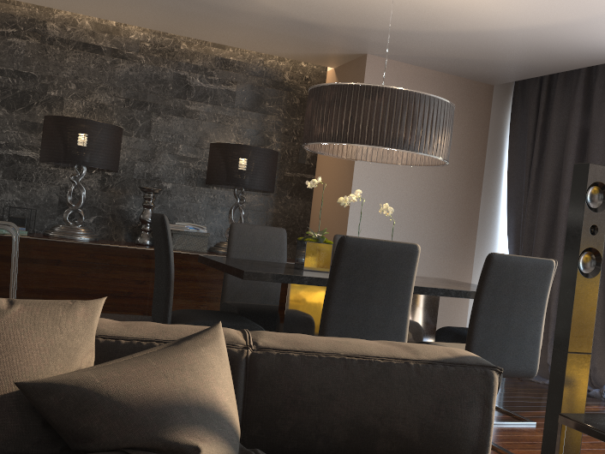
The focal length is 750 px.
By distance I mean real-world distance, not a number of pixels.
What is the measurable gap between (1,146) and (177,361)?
522 centimetres

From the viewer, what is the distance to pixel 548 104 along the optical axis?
6.52m

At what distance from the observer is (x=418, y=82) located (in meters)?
6.53

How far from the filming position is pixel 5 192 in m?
6.41

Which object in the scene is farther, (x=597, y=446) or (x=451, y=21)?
(x=451, y=21)

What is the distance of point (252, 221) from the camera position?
706 cm

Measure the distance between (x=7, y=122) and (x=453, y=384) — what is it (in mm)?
5365

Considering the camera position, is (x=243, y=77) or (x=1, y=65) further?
(x=243, y=77)

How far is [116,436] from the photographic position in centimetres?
153

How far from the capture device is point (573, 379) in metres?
2.23

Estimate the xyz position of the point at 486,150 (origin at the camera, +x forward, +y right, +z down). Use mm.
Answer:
(6851, 1699, -711)

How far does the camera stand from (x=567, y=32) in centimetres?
497

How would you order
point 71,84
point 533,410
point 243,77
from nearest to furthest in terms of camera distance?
point 533,410 < point 71,84 < point 243,77

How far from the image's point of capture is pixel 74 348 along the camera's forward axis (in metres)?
1.75

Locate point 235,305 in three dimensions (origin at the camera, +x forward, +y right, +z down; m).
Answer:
(4.41, -0.38, 0.45)

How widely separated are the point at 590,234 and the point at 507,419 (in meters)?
2.38

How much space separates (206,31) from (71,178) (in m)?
1.62

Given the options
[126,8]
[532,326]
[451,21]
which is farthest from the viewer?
[126,8]

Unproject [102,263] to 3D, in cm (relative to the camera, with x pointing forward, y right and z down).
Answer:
(597, -152, 28)

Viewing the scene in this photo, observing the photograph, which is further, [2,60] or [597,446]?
[2,60]

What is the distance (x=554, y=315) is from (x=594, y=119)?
1.63 meters

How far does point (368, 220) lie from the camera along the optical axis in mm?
6397

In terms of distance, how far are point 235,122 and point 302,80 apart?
77cm
